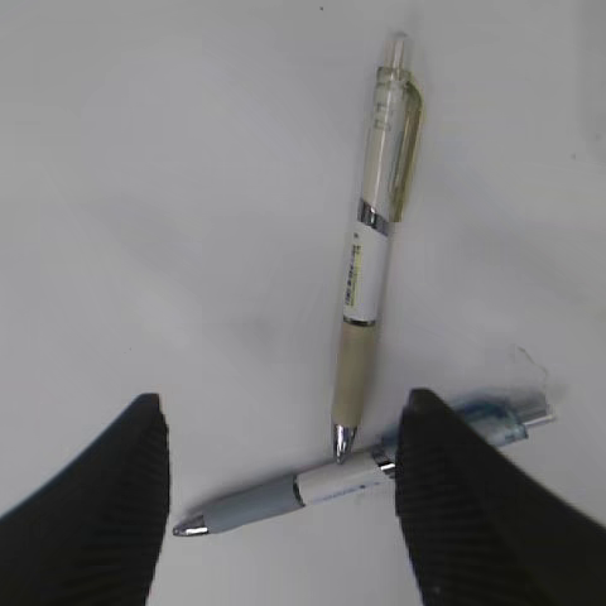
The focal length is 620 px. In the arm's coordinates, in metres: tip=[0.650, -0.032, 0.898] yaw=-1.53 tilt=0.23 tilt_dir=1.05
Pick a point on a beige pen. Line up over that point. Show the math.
Beige pen: pixel (365, 270)
Where the gripper would land: (330, 260)
Error right in the image ≈ 0.013 m
Error up in the image ≈ -0.001 m
Image right, in the arm's axes = (cos(yaw), sin(yaw)) = (cos(-1.53), sin(-1.53)) = (0.041, -0.999)
Image up, in the arm's axes = (-sin(yaw), cos(yaw)) = (0.999, 0.041)
Move = error right * image right + error up * image up = 0.013 * (0.041, -0.999) + (-0.001) * (0.999, 0.041) = (0.000, -0.013) m
Target = tip + move = (0.650, -0.032) + (0.000, -0.013) = (0.650, -0.045) m
Length of the move = sqrt(0.000^2 + (-0.013)^2) = 0.013 m
Lined up before the move (within 0.02 m)? 0.013 < 0.02, so yes
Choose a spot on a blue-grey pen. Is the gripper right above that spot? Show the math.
Blue-grey pen: pixel (296, 485)
Where the gripper would land: (330, 260)
Error right in the image ≈ -0.010 m
Error up in the image ≈ -0.086 m
Image right, in the arm's axes = (cos(yaw), sin(yaw)) = (cos(-1.53), sin(-1.53)) = (0.041, -0.999)
Image up, in the arm's axes = (-sin(yaw), cos(yaw)) = (0.999, 0.041)
Move = error right * image right + error up * image up = -0.010 * (0.041, -0.999) + (-0.086) * (0.999, 0.041) = (-0.086, 0.006) m
Target = tip + move = (0.650, -0.032) + (-0.086, 0.006) = (0.564, -0.026) m
Length of the move = sqrt((-0.086)^2 + 0.006^2) = 0.086 m
Lined up (within 0.02 m)? 0.086 >= 0.02, so no
